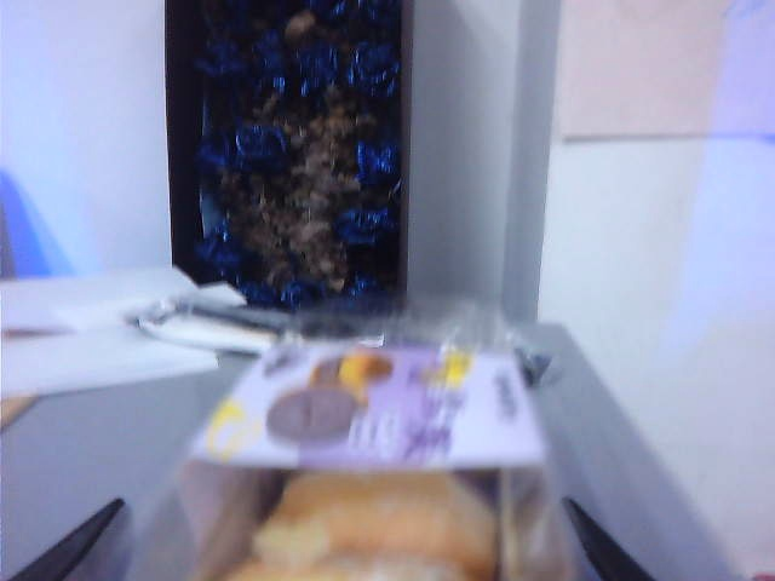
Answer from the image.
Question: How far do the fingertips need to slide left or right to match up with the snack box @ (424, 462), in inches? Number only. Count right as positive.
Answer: 0.5

